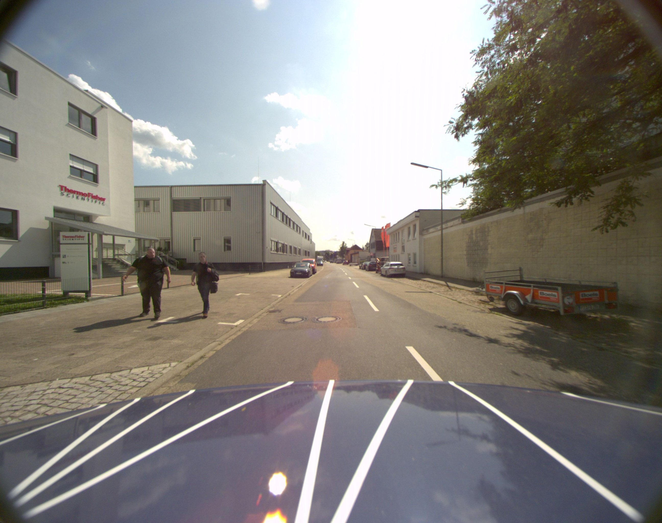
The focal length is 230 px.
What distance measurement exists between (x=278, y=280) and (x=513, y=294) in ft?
49.9

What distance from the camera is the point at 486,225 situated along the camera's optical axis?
42.9 ft

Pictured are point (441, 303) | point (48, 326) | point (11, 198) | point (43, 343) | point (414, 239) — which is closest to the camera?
point (43, 343)

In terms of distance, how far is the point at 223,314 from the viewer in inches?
287

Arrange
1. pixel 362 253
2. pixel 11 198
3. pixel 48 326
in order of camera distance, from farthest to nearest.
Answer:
pixel 362 253, pixel 11 198, pixel 48 326

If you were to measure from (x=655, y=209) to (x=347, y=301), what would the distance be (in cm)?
899

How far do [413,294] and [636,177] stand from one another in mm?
7634

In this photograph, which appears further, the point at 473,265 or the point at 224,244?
the point at 224,244

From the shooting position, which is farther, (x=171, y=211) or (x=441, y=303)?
(x=171, y=211)

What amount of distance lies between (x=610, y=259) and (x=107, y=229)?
89.4 feet

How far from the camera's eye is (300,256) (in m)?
52.0

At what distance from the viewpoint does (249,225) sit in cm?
2781

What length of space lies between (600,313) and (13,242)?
25.8 meters

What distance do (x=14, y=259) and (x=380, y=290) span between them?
68.0 feet

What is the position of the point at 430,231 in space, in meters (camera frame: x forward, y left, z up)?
(20.91, -8.83, 2.91)

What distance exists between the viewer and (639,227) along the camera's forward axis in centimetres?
641

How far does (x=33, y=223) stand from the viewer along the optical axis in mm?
14072

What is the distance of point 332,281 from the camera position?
17.2 metres

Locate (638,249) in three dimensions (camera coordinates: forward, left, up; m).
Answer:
(6.43, -8.47, 0.41)

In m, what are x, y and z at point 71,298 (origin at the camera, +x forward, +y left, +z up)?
(9.06, 10.17, -1.33)

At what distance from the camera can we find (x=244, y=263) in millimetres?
28104

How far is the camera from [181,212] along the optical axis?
2801 centimetres

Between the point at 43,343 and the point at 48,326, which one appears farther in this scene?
the point at 48,326
